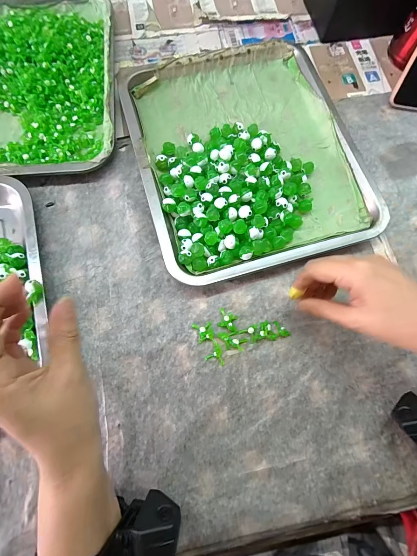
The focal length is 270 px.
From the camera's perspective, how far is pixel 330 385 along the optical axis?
28.0cm

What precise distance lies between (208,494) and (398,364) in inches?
9.04

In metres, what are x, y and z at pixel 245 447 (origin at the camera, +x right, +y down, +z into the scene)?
(0.035, 0.161, 0.260)

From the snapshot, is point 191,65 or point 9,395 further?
point 191,65

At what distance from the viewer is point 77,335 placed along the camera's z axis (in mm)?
188

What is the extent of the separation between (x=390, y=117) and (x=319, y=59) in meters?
0.14

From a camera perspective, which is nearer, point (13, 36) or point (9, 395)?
point (9, 395)

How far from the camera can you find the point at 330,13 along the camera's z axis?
383 millimetres

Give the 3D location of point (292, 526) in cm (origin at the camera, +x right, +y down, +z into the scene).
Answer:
(7.6, 22.5, 24.8)

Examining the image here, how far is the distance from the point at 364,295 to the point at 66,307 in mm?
217

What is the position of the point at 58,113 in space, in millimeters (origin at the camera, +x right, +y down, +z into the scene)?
(-194, -213, 353)

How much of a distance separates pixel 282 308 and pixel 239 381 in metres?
0.09

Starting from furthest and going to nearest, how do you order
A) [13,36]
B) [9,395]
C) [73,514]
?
[13,36]
[73,514]
[9,395]

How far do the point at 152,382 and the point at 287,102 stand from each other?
0.40 meters

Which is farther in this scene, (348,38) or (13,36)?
(348,38)

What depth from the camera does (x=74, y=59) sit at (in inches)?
14.58

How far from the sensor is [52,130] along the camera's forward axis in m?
0.34

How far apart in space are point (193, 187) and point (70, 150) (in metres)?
0.17

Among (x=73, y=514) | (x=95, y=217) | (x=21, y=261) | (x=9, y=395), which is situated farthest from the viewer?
(x=95, y=217)

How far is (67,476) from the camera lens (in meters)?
0.18

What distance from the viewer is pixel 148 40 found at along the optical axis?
40.4 cm

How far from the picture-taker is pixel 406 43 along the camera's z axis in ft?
1.24

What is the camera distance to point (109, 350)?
0.28m
